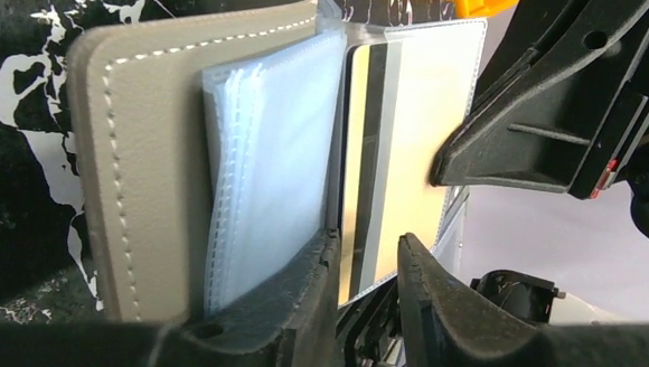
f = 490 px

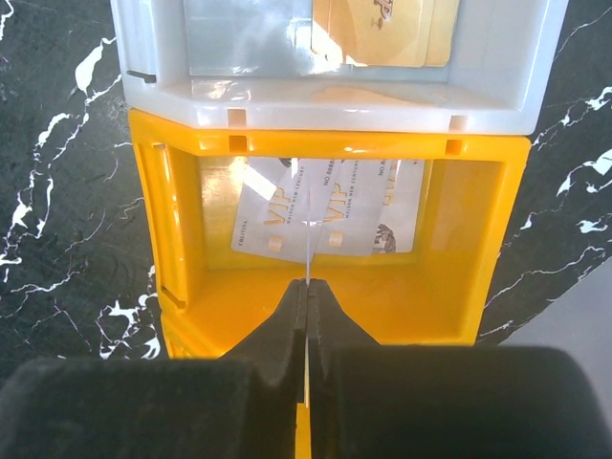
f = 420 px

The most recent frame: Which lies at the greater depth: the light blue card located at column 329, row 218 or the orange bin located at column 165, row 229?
light blue card
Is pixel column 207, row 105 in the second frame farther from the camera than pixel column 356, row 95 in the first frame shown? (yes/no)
Yes
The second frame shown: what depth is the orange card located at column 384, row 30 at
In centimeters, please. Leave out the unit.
21.6
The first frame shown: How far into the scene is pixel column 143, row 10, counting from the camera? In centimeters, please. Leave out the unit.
17.3
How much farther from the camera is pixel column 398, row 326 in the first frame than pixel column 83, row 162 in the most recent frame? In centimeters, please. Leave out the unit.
23.0
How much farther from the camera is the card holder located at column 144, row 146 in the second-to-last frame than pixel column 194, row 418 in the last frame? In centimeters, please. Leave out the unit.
4.9
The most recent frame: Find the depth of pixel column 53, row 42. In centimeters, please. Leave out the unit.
21.3
